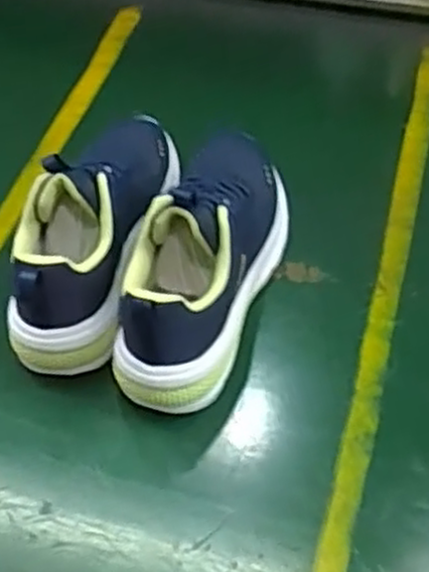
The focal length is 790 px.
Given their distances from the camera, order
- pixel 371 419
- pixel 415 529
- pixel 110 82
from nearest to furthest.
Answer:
pixel 415 529, pixel 371 419, pixel 110 82

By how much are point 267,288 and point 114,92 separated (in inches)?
12.78

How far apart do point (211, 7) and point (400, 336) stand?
0.47 metres

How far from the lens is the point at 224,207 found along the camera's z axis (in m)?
0.56

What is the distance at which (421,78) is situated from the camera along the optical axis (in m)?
0.80

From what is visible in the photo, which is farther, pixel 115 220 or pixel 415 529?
pixel 115 220

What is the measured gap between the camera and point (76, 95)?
0.82 metres

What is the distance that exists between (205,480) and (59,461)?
0.11 meters

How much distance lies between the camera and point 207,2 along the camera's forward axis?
891 millimetres

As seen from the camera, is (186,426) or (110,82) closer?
(186,426)

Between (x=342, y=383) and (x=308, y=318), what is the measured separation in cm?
6.7

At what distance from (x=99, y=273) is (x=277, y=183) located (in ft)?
0.62

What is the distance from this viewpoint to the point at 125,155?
65.7 centimetres

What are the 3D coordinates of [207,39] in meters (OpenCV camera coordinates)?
(-0.008, -0.266, 0.849)

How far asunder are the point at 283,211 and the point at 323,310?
0.316 ft

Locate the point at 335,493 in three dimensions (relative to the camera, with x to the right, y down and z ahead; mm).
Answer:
(82, 141, 535)

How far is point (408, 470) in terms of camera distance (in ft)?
1.78

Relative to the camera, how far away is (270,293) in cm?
65.3

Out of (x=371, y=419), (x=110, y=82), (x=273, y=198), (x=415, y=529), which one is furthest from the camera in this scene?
(x=110, y=82)

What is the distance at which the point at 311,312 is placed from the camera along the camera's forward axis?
0.64m

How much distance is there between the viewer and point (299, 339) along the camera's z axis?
2.034 feet

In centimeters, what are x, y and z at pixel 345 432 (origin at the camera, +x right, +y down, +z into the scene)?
(9.4, 10.5, 56.5)
